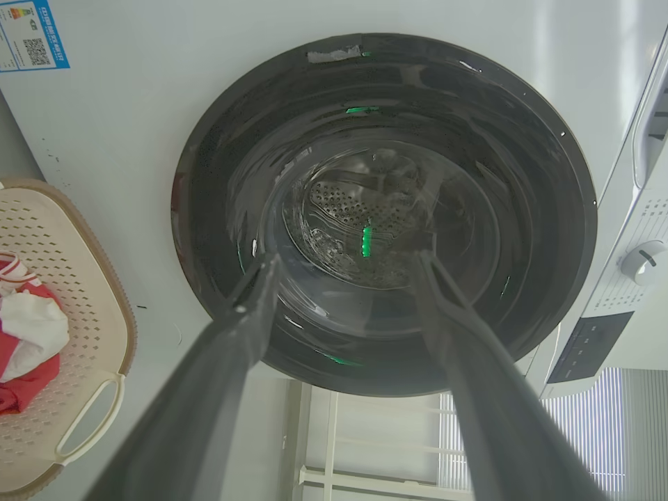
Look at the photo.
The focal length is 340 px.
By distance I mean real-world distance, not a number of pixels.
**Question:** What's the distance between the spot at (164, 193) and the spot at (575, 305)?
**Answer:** about 591 millimeters

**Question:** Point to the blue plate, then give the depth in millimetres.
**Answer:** no blue plate in view

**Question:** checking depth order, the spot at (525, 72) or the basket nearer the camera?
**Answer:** the spot at (525, 72)

